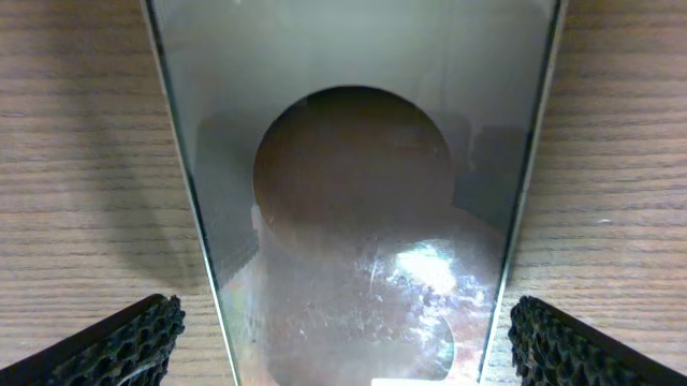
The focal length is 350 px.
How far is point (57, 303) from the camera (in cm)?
10.6
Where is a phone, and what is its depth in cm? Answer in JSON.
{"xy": [356, 105], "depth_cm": 7.9}
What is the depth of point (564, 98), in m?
0.08
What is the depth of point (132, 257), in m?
0.10
